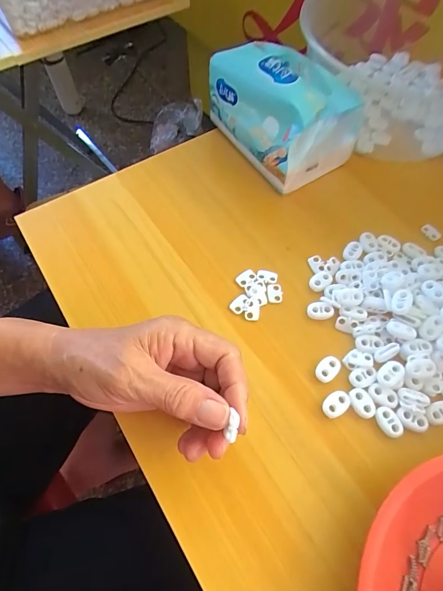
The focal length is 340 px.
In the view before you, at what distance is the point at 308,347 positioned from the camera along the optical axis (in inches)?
11.21

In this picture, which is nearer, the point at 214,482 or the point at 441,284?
the point at 214,482

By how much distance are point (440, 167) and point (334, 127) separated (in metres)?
0.151

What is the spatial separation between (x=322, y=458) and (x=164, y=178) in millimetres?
301

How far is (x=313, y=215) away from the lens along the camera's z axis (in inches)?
13.60

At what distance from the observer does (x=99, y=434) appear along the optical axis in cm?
58.0

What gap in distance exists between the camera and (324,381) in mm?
269

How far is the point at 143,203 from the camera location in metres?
0.352

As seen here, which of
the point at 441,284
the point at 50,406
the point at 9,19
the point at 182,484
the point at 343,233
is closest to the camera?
the point at 182,484

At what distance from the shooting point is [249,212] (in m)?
0.336

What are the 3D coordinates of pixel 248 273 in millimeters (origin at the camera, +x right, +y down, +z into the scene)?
(24, -20, 312)

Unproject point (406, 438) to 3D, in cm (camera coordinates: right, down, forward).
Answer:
(13.6, 10.5, 25.1)

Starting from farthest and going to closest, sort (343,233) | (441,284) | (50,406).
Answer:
(50,406)
(343,233)
(441,284)

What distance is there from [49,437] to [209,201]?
1.127 ft

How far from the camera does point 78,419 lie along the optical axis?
438 mm

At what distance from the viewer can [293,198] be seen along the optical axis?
354 millimetres

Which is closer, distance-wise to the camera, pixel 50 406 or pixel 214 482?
pixel 214 482

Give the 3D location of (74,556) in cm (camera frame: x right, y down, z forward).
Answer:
(-14.1, 25.1, 32.8)

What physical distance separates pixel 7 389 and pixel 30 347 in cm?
5.6

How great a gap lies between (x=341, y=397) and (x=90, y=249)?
26.3 centimetres

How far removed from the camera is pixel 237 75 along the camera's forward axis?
1.086 feet

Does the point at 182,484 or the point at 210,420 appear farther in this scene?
the point at 182,484

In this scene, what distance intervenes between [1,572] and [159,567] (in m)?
0.141
